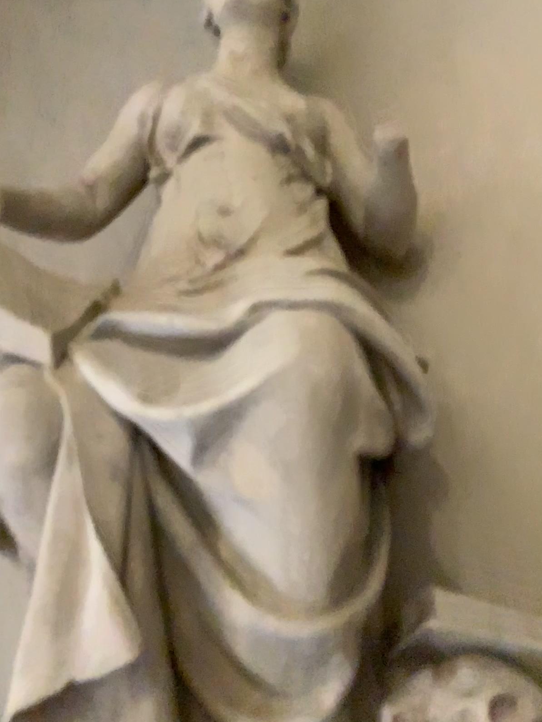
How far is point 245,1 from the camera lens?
2622mm

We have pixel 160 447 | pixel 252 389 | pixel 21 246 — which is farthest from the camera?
pixel 21 246

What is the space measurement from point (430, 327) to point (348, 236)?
0.47 m

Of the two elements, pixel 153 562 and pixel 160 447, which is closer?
pixel 160 447

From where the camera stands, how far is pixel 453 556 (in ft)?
7.68

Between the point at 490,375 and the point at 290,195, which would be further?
the point at 490,375

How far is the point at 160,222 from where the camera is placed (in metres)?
2.31

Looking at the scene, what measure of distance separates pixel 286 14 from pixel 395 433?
1953 mm

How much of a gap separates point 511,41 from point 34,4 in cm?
214

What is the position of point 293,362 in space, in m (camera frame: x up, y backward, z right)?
(0.00, -1.35, 0.04)

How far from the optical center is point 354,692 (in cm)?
168

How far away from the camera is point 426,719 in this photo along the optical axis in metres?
1.51

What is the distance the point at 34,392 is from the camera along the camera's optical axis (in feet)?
5.04

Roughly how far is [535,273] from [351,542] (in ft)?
4.52

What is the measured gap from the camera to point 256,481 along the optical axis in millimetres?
1383

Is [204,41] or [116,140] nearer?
[116,140]

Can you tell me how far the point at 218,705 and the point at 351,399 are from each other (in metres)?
0.70

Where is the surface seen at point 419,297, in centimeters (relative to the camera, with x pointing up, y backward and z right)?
(24, -267, 56)

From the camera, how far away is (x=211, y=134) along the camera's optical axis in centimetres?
233

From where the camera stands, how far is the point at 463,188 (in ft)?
8.89

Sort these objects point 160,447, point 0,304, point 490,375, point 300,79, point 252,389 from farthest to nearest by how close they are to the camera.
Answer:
point 300,79 → point 490,375 → point 0,304 → point 160,447 → point 252,389

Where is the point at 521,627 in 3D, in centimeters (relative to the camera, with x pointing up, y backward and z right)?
(-59, -159, 55)

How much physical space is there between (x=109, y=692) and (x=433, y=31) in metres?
2.78
